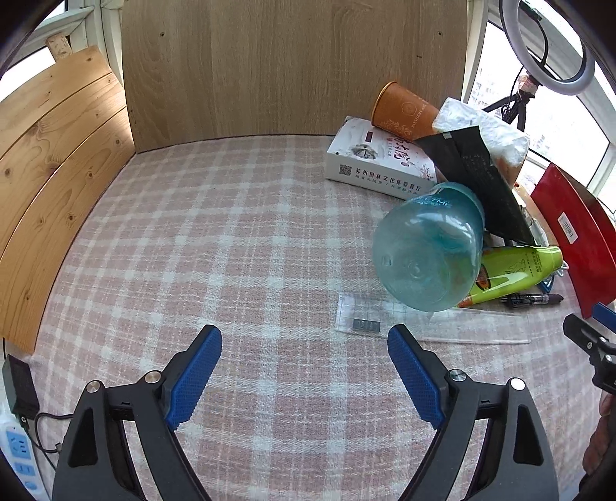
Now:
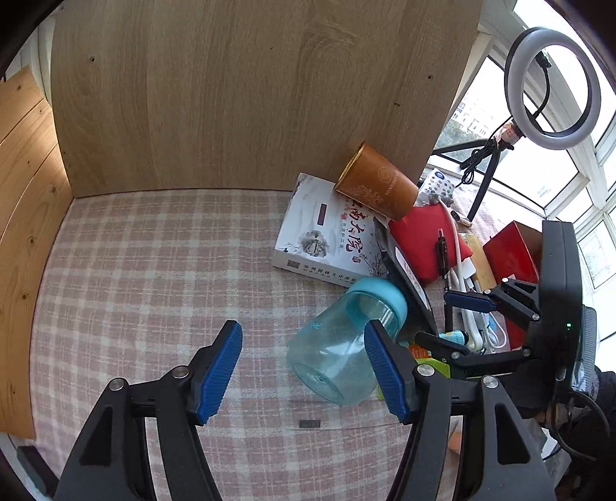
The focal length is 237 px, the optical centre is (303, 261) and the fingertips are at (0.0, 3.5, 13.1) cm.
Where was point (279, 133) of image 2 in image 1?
[325, 82]
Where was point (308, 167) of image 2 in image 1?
[353, 112]
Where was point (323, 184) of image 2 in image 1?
[368, 122]
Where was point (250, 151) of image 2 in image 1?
[301, 99]
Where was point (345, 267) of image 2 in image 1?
[395, 168]
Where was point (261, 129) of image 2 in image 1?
[309, 80]
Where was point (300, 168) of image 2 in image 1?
[346, 113]
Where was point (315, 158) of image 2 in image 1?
[358, 104]
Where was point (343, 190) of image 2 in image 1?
[378, 124]
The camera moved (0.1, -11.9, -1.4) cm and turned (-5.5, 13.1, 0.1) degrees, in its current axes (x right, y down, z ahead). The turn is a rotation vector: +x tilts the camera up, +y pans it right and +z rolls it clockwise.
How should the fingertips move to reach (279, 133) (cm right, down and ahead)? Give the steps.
Match in image 1: (325, 82)
Lens distortion: too large to triangulate
Estimated depth: about 24.4 cm
Right of the camera: about -2.8 cm
Down from the camera: about -14.8 cm
Offset = (right, down, depth) - fingertips = (-2.8, -14.8, 24.4) - (0.0, 3.5, 13.1) = (-2.8, -18.3, 11.3) cm
Is that point where the fingertips would close? no
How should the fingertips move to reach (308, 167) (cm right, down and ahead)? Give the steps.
Match in image 1: (353, 112)
Lens distortion: too large to triangulate
Estimated depth: about 28.5 cm
Right of the camera: about 0.5 cm
Down from the camera: about -12.0 cm
Offset = (right, down, depth) - fingertips = (0.5, -12.0, 28.5) - (0.0, 3.5, 13.1) = (0.5, -15.5, 15.4) cm
Is that point where the fingertips would close? no
